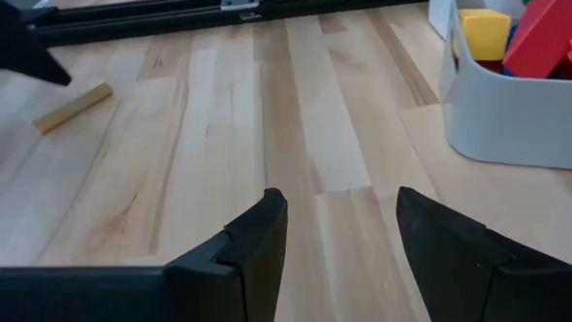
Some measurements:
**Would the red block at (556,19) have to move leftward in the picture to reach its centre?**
Yes

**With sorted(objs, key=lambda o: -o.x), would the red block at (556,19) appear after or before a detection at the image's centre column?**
Before

